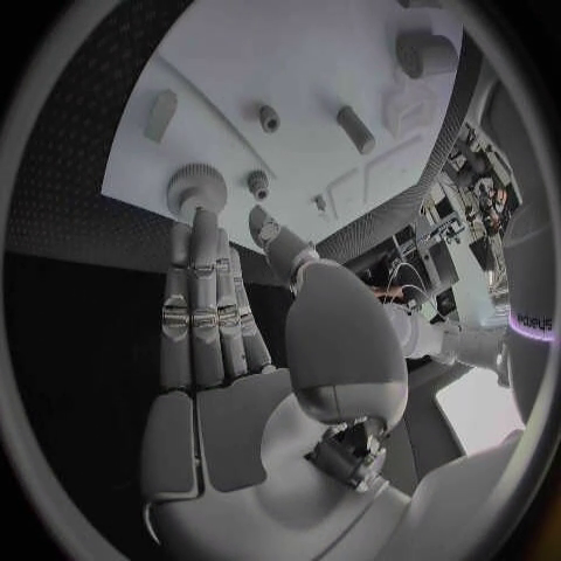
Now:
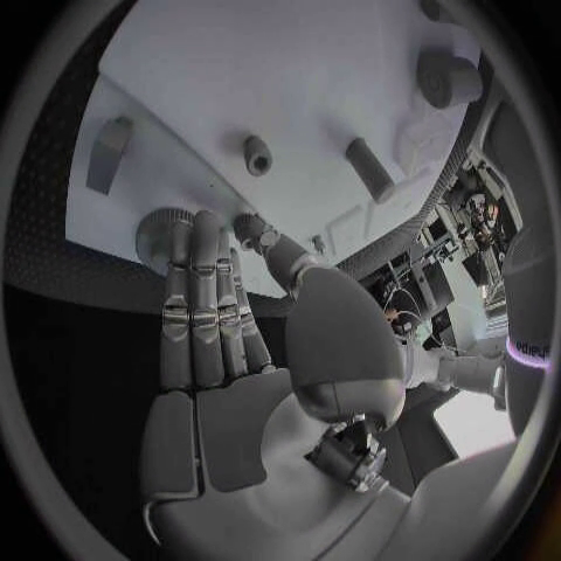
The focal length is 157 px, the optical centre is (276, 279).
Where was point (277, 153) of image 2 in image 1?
[283, 116]
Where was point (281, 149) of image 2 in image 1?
[286, 115]
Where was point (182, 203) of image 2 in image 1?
[208, 159]
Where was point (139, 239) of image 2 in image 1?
[170, 191]
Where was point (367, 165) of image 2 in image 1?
[354, 126]
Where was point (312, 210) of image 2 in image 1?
[313, 169]
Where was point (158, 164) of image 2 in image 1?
[192, 126]
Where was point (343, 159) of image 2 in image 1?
[336, 124]
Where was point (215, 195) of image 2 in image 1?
[235, 153]
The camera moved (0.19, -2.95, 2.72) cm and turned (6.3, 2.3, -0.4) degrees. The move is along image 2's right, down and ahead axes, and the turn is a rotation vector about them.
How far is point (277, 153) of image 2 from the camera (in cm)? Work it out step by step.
In image 1: (283, 116)
Lens distortion: too large to triangulate
Depth by eye ≈ 7.9 cm
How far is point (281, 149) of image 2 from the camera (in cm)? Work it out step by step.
In image 1: (286, 115)
Lens distortion: too large to triangulate
Depth by eye ≈ 7.7 cm
